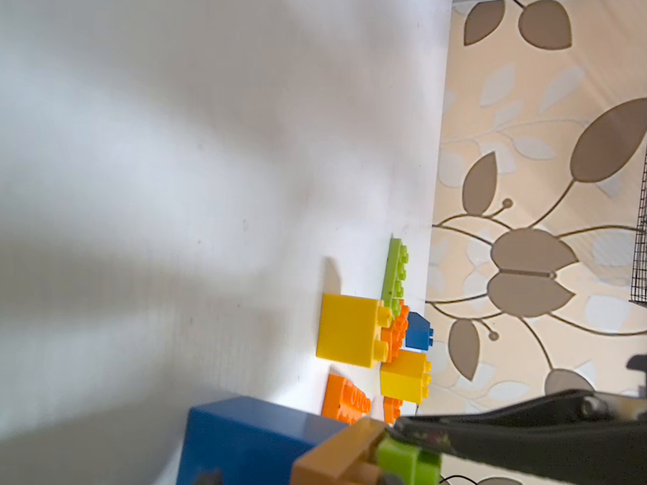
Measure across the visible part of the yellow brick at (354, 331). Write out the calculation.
Actual size ~ 3.1 cm
Edge pixels: (350, 363), (359, 297)
Size in pixels = sqrt((359 - 350)**2 + (363 - 297)**2) = 67 px
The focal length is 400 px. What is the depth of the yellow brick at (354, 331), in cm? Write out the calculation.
Depth = focal length * actual size / size in pixels = 400 * 3.1 / 67 = 18.5 cm
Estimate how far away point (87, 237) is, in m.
0.074
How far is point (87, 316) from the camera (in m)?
0.077
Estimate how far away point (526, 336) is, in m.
0.721
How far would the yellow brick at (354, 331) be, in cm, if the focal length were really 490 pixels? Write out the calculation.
Depth = focal length * actual size / size in pixels = 490 * 3.1 / 67 = 22.7 cm
